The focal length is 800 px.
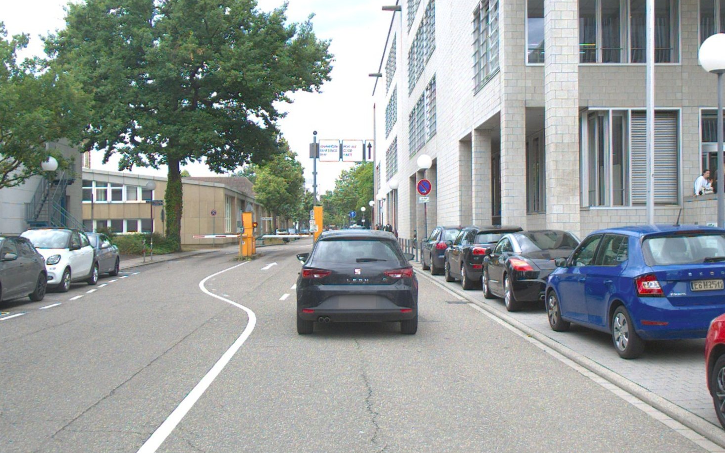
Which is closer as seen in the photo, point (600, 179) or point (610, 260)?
point (610, 260)

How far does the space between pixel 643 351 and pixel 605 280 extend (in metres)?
1.03

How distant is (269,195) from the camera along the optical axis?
76.1 metres

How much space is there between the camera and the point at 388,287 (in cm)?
1050

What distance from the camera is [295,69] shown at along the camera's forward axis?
47184mm

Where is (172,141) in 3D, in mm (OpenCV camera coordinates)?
(-10511, -4483, 44425)

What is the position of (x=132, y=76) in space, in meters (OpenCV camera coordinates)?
(-12.71, -7.93, 44.60)

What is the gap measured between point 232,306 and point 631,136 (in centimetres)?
1479

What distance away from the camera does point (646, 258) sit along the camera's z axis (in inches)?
353

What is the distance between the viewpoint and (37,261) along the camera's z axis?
1748 cm

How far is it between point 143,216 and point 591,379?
203 ft

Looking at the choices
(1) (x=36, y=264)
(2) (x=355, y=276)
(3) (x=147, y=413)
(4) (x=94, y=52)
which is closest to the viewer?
(3) (x=147, y=413)

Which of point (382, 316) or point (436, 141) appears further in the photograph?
point (436, 141)

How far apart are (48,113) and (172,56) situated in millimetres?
14846

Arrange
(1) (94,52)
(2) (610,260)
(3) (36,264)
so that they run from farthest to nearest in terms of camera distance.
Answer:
(1) (94,52) > (3) (36,264) > (2) (610,260)

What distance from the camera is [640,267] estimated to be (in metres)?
8.99

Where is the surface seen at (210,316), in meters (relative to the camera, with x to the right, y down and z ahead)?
(-2.57, 1.45, 13.57)

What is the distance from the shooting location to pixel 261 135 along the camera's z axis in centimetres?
5046

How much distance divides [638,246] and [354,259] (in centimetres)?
360

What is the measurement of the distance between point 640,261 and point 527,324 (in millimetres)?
3481

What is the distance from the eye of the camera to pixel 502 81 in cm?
2467

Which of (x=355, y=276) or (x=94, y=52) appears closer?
(x=355, y=276)

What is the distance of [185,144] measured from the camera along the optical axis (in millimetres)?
43870
